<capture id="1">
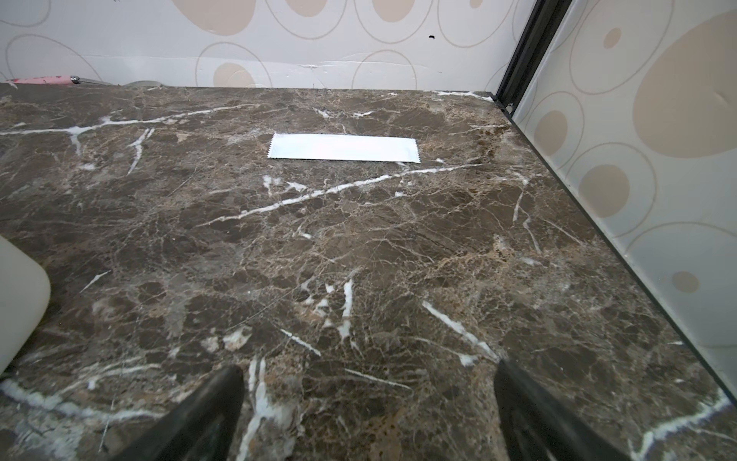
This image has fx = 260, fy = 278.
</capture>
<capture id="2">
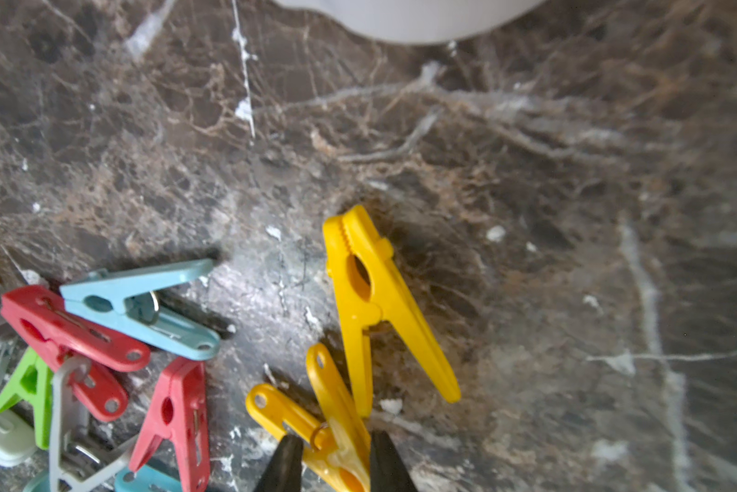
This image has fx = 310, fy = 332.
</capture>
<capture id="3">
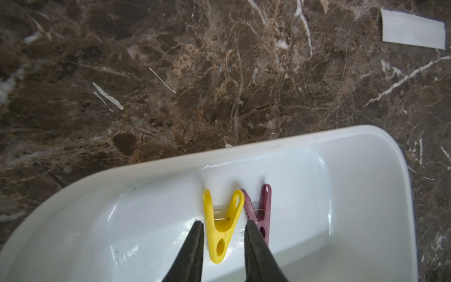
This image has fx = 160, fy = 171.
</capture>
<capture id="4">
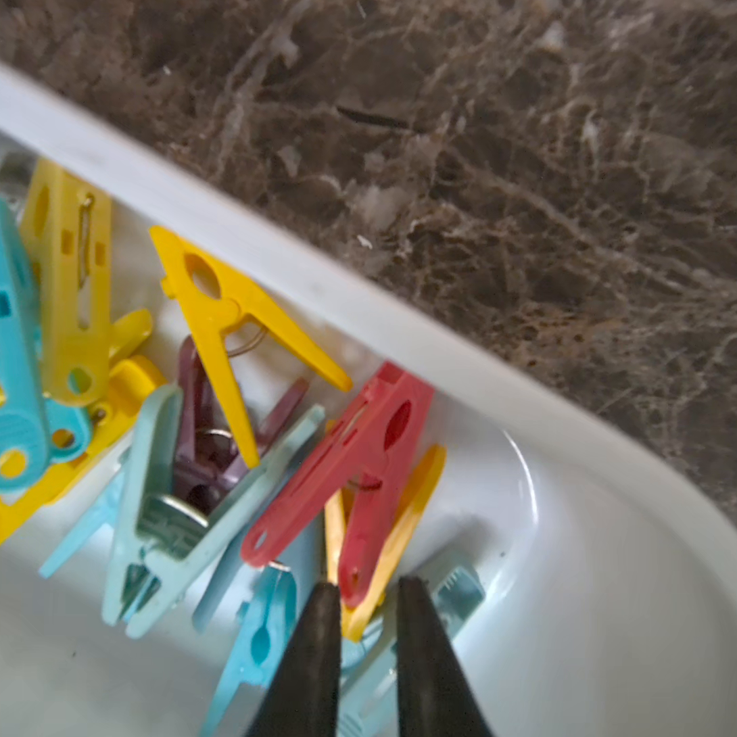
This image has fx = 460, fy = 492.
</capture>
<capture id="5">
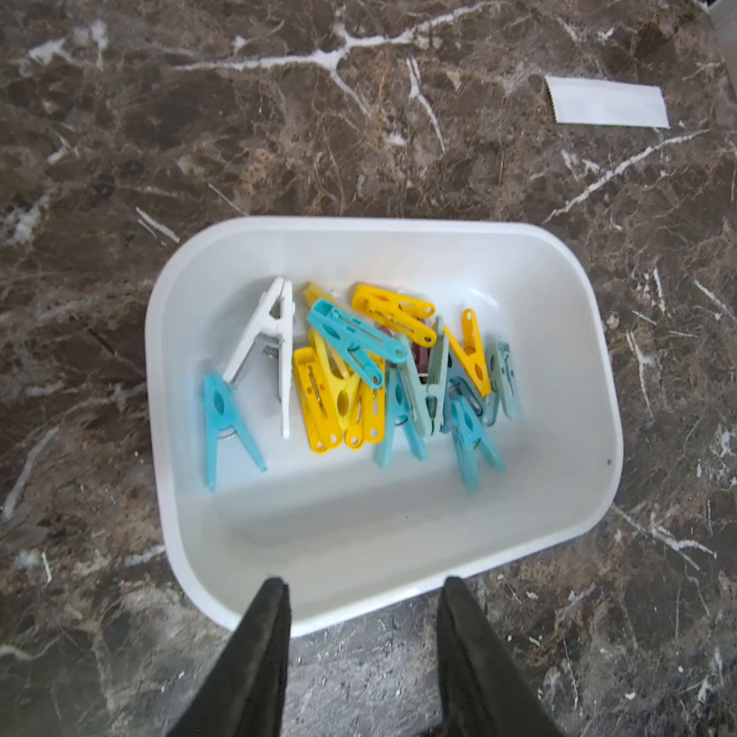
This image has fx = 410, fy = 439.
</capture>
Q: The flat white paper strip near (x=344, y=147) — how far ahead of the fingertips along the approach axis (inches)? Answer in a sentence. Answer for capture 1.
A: The flat white paper strip near (x=344, y=147) is 9in ahead.
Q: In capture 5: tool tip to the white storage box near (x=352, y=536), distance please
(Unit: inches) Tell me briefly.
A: roughly 6in
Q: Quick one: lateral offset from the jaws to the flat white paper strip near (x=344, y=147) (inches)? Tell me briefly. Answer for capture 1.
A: Approximately 1in left.
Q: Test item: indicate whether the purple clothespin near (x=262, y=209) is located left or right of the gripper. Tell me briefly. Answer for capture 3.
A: Looks like right.
